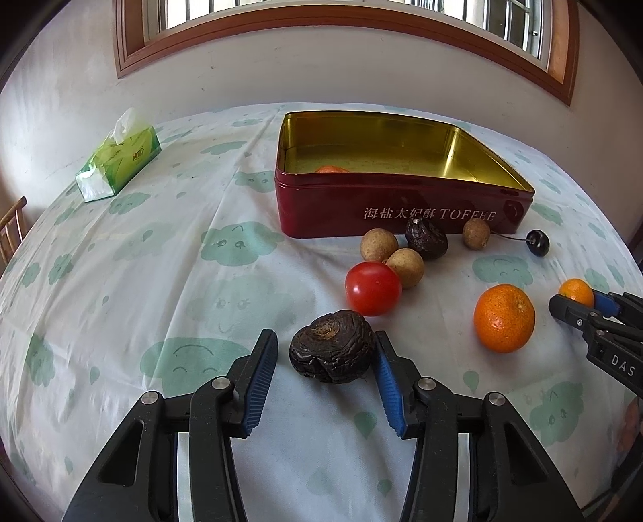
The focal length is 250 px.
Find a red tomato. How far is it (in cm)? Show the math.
Pixel: (373, 288)
Endpoints: (346, 293), (400, 282)
Apparent size = sqrt((400 - 346)^2 + (293 - 282)^2) = 55 px
True size: about 2.9 cm
Depth = focal length * true size / apparent size = 250 * 2.9 / 55 = 13.2 cm
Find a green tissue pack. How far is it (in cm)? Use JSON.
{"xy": [130, 145], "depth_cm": 24.8}
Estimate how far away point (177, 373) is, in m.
0.110
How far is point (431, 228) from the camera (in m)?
0.157
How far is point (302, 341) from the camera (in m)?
0.104
